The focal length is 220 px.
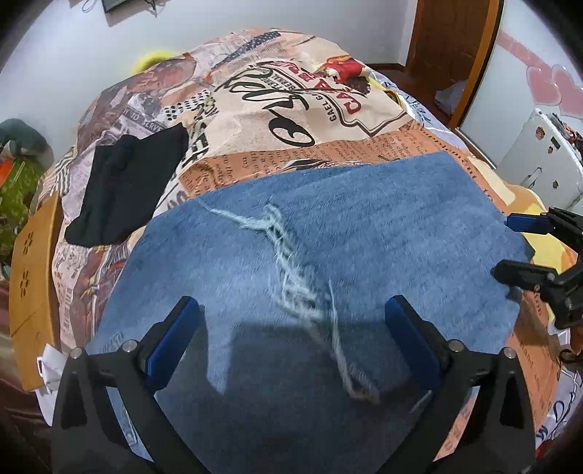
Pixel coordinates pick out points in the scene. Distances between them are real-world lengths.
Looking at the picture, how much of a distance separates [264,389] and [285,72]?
430 mm

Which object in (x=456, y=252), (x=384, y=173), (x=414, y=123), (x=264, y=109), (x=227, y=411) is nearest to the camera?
(x=227, y=411)

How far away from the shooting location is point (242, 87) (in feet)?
0.976

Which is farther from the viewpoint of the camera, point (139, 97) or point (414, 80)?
point (414, 80)

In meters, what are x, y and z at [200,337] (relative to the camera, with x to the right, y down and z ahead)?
(-0.052, 0.057, 0.109)

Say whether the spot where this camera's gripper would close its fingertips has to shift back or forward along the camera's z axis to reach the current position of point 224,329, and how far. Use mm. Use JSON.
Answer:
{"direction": "back", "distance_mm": 20}

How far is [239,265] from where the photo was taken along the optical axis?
131mm

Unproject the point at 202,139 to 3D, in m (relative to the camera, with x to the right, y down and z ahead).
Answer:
(-0.113, -0.122, 0.249)

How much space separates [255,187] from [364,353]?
138 millimetres

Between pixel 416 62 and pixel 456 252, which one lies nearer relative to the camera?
pixel 456 252

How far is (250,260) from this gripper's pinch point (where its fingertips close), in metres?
0.032

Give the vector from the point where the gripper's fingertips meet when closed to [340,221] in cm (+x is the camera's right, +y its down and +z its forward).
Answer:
(3.0, -4.3, 0.6)

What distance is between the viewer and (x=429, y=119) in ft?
1.261

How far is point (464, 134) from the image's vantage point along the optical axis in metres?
1.012

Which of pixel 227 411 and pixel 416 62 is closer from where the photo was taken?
pixel 227 411

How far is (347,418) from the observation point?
0.080m

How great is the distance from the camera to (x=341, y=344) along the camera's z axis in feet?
0.325

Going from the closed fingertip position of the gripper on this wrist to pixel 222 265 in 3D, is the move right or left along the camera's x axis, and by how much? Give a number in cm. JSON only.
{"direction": "left", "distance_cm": 4.3}

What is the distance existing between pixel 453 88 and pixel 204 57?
1.759 meters

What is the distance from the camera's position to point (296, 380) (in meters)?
0.092

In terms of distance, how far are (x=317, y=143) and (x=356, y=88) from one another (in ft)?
0.779

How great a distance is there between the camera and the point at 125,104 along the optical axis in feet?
1.224

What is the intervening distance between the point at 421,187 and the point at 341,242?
0.093m

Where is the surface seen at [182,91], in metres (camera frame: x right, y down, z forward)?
(-0.271, -0.355, 0.418)

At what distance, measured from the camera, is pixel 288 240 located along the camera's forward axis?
5.12 inches

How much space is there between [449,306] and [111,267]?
0.393m

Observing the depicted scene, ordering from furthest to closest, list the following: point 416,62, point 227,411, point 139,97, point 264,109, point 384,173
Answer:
point 416,62 > point 139,97 > point 264,109 > point 384,173 > point 227,411
